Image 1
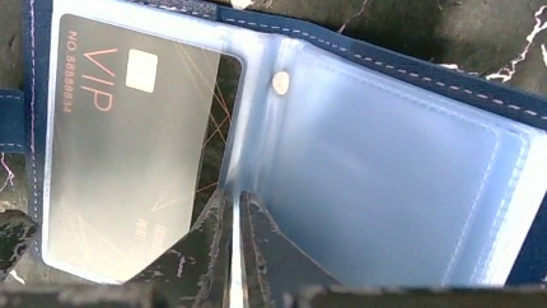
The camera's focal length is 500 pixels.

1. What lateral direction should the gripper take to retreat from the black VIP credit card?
right
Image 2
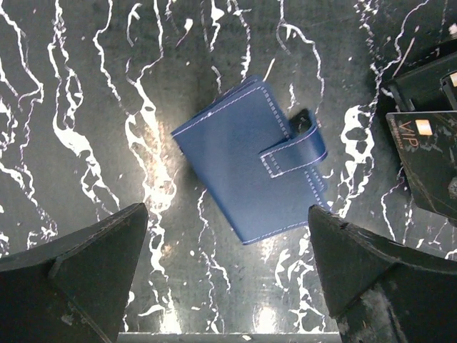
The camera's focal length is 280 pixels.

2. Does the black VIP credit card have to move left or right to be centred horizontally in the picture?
left
